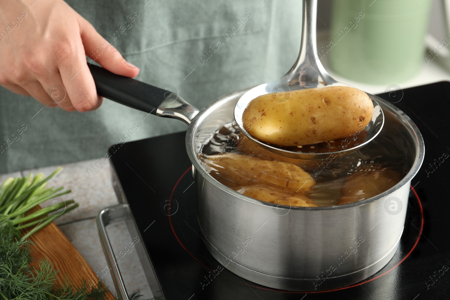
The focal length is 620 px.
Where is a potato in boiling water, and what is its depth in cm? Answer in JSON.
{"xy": [308, 116], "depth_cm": 45.2}
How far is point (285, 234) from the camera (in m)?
0.399
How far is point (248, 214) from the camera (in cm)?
40.2
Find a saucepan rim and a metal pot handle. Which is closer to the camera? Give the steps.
Saucepan rim: at (229, 190), depth ≈ 39.4 cm
Metal pot handle: at (141, 96), depth ≈ 47.7 cm
Compare the depths: 39.4 < 47.7
Answer: saucepan rim
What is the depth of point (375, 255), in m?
0.424
